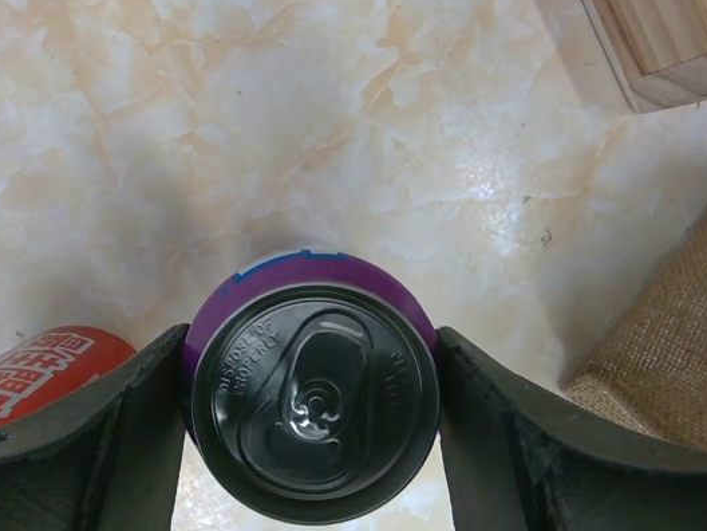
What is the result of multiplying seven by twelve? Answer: Eighty-four
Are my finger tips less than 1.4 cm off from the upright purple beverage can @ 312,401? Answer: no
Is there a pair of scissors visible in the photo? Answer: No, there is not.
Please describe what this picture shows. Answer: A purple can with a dark lid is seen from above between two black gripper fingers, with a red can, a wooden object and a piece of coarse brown woven fabric partly visible around it on a marbled surface.
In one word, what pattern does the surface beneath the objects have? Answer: Marbled
